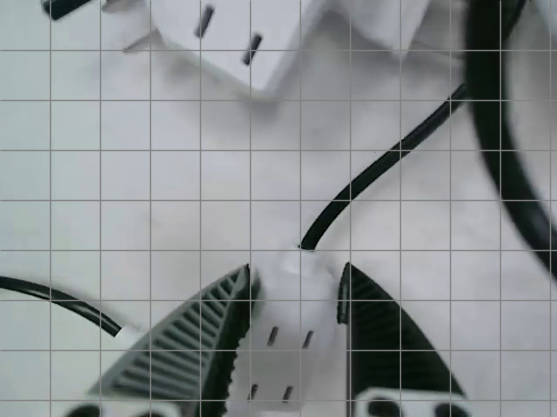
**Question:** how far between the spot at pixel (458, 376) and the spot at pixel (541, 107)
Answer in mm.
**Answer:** Roughly 91 mm.

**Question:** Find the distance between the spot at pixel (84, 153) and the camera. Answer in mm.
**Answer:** Close to 148 mm.

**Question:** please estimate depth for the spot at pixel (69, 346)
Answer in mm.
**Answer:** It's about 186 mm away.

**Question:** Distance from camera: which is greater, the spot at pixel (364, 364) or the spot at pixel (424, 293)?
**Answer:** That's the spot at pixel (424, 293).

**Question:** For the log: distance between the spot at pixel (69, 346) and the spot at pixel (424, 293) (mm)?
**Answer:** Roughly 161 mm.

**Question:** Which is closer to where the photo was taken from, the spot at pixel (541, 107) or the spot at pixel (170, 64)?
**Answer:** The closer one is the spot at pixel (541, 107).

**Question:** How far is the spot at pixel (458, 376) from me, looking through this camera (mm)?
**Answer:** I'd estimate 136 mm.

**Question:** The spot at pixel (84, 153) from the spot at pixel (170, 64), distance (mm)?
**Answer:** Roughly 51 mm in a straight line.

